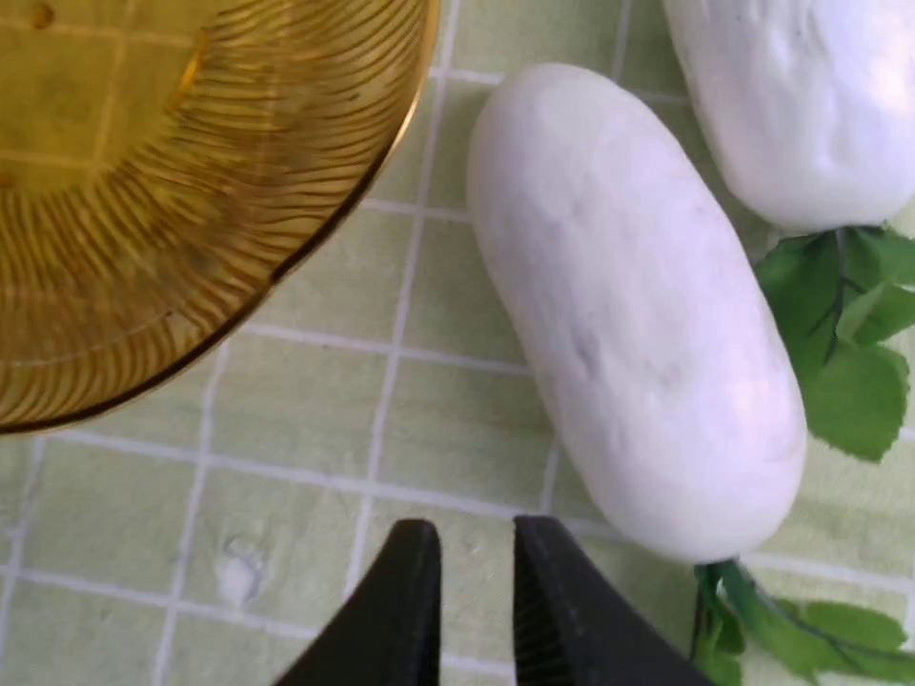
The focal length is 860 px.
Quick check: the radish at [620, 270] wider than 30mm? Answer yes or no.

yes

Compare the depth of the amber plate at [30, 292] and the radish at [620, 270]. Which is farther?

The amber plate, it's more distant.

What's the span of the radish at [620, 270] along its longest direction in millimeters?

close to 123mm

